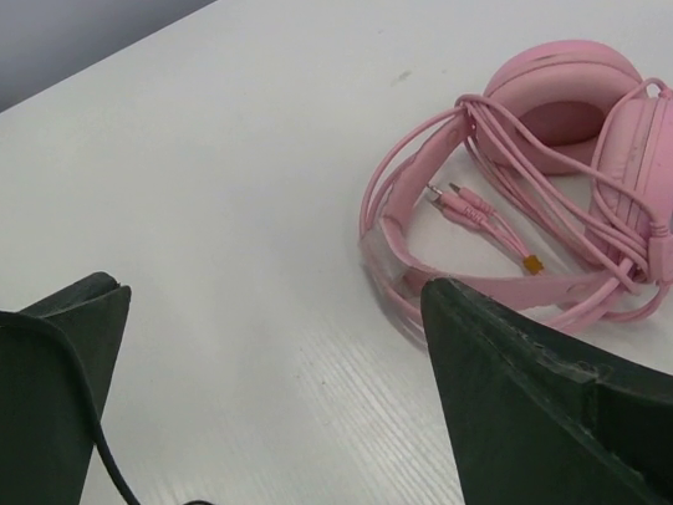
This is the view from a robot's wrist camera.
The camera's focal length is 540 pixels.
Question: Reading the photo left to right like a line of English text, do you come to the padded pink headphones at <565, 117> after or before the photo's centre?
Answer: After

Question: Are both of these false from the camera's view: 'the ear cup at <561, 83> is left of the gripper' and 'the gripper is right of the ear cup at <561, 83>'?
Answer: Yes

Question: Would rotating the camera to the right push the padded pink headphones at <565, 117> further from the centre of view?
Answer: No

